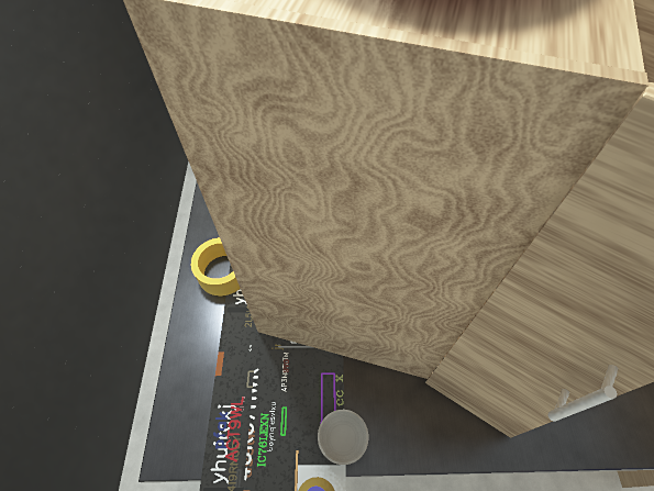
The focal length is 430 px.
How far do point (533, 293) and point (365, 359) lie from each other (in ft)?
1.321

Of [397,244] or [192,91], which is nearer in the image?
[192,91]

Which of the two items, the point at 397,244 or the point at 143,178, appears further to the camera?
the point at 143,178

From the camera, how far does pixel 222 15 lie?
0.854ft

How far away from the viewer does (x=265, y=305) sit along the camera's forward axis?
655 mm

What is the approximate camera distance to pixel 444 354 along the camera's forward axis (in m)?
0.614

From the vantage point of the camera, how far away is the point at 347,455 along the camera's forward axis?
0.663 metres

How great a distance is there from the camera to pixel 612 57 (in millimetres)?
234

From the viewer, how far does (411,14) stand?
256mm

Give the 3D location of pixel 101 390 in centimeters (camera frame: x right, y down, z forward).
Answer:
(-58.2, 37.5, 111.7)

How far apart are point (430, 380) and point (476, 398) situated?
8.3cm

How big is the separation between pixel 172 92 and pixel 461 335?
415 millimetres

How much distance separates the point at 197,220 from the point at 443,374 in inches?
22.79

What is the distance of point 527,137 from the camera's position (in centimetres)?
26.9

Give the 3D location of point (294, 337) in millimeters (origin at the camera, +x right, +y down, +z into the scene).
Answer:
(-57, 161, 746)

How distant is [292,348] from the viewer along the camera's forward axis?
0.760 m

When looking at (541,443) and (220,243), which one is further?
(220,243)
